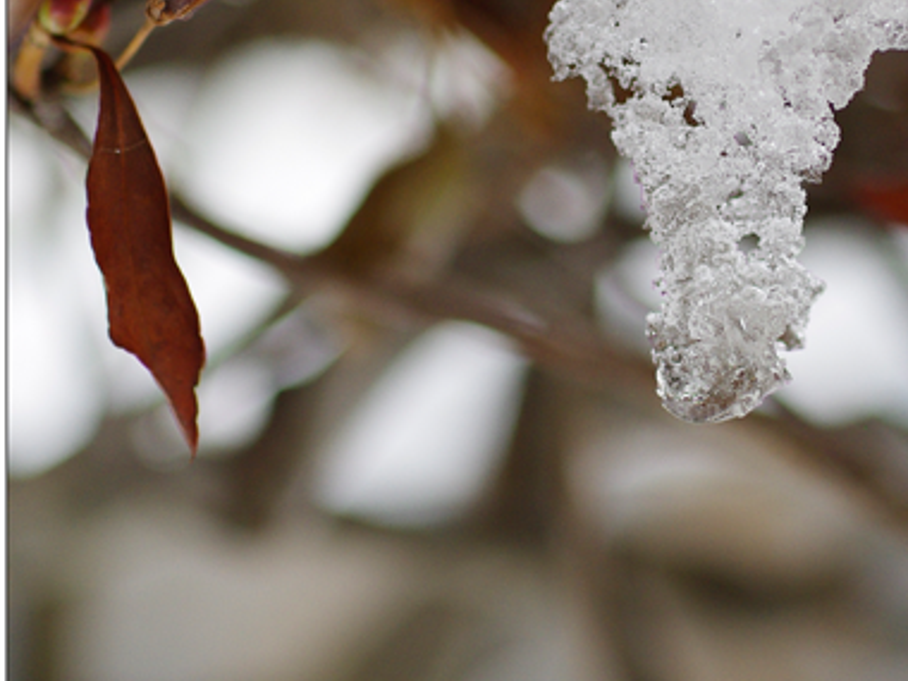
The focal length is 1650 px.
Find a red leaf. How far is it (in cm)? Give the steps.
Pixel: (139, 254)
Edge pixels: (91, 48), (192, 450)
Apparent size = √((192 − 91)² + (450 − 48)²) = 414 px
Physical size ≈ 3.5 cm
Depth = focal length × physical size ÷ apparent size = 1650 × 3.5 ÷ 414 = 13.9 cm
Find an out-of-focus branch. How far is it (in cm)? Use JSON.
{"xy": [584, 364], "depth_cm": 18.1}
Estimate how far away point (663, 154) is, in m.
0.135
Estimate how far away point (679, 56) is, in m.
0.136
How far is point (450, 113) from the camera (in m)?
0.218
